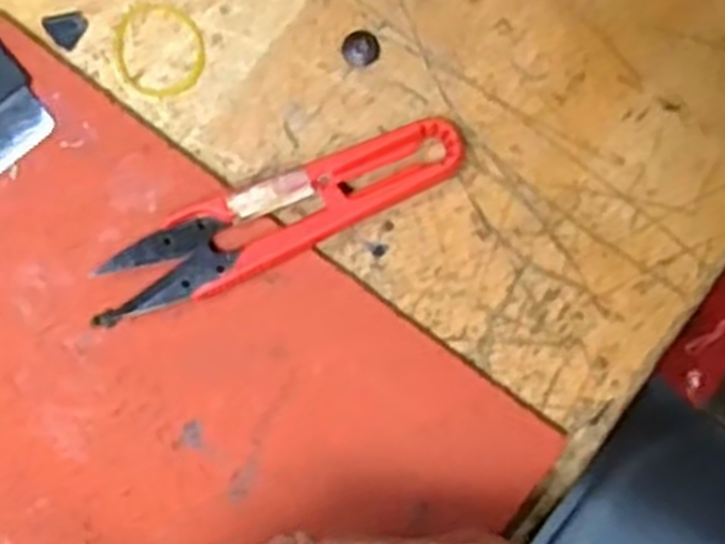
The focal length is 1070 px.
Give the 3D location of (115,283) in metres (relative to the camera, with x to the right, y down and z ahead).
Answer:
(-0.066, 0.003, 0.287)

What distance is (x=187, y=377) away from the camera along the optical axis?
28.5 cm

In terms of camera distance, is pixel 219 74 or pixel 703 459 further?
pixel 703 459

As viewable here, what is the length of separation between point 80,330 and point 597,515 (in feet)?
0.893

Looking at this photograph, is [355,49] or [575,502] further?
[575,502]

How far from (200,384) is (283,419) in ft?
0.078

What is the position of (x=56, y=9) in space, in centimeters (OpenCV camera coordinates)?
(-8.9, -7.6, 31.0)

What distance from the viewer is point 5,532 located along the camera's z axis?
278 millimetres

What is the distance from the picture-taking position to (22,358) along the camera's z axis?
28.6 centimetres

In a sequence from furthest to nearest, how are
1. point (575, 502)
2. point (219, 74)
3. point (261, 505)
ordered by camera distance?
point (575, 502)
point (219, 74)
point (261, 505)

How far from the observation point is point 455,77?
30.5 centimetres

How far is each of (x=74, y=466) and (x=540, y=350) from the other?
0.127 meters

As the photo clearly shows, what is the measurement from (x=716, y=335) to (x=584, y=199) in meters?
0.520

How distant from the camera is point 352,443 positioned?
0.924ft

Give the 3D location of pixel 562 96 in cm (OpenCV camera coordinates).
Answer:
(5.7, -5.0, 30.3)

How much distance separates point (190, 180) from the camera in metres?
0.294

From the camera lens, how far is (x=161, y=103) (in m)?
0.304

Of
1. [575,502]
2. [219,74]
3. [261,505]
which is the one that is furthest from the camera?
[575,502]

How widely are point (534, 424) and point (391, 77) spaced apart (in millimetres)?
104

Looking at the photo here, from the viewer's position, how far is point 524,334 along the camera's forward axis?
0.957ft

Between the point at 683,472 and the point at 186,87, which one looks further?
the point at 683,472

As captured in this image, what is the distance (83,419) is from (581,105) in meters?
0.162

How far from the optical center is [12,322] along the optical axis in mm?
288
